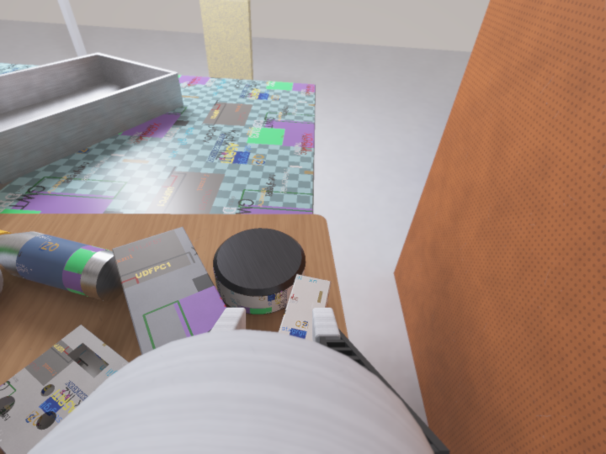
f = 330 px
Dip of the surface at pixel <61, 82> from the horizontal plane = 90°
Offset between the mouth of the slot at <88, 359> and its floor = 10 mm
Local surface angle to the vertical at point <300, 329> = 90°
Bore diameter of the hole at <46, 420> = 11 mm
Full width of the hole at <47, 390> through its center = 8 mm
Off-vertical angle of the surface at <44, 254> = 67°
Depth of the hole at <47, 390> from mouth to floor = 4 mm
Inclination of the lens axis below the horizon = 41°
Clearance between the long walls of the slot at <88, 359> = 12 mm
